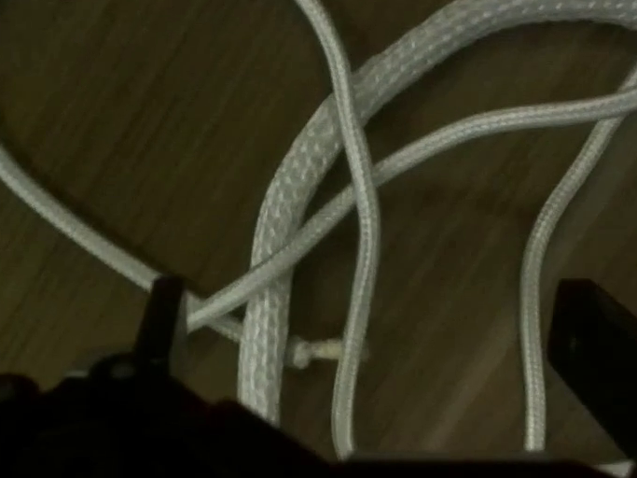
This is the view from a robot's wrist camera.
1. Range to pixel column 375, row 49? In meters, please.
0.217 m
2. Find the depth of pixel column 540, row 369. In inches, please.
9.8 in
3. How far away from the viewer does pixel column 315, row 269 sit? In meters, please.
0.223 m
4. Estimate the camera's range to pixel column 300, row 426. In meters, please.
0.233 m
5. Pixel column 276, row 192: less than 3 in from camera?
No
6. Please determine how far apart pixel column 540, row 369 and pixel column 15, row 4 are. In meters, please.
0.208 m
